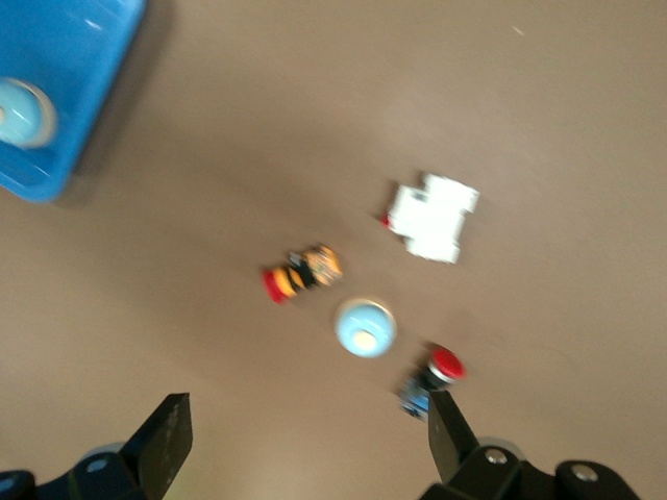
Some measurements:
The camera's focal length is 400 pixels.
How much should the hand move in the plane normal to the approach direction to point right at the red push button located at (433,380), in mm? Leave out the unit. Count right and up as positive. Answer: (117, -109)
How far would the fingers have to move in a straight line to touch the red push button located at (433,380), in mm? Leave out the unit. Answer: 301
